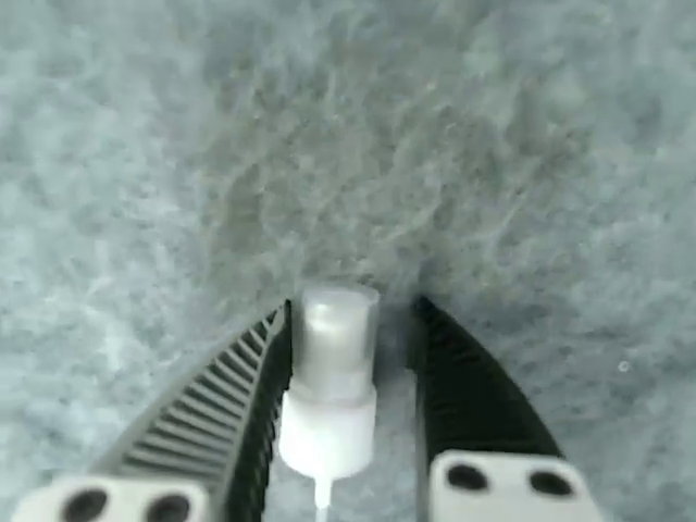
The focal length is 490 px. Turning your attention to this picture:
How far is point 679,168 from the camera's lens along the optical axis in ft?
0.329

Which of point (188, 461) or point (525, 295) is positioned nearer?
point (188, 461)

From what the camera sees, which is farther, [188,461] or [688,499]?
[688,499]

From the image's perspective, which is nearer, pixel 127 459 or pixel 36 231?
pixel 127 459

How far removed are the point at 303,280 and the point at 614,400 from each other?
3.16 inches

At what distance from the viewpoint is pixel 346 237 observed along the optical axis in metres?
0.106

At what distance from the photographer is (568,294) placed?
0.110m

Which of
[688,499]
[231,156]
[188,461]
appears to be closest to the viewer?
[188,461]

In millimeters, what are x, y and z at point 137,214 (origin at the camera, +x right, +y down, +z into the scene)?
(-45, -11, 106)

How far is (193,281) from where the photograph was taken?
110 millimetres

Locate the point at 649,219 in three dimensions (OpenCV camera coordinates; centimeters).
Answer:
(6.4, -1.0, 10.4)

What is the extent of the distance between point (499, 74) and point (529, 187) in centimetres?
2.3

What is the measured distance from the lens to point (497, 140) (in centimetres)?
9.9

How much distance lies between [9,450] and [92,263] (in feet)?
0.199

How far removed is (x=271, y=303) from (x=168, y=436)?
0.037 meters

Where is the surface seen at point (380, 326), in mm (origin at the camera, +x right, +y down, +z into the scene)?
(8, 14, 114)

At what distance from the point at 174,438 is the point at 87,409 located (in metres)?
0.051

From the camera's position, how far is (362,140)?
10.0cm

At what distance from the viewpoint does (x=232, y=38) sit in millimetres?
94

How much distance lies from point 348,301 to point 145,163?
52 mm

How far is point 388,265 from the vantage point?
0.108 meters

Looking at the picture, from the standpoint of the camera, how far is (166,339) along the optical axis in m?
0.115

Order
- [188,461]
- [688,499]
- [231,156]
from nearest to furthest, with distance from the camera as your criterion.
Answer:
1. [188,461]
2. [231,156]
3. [688,499]
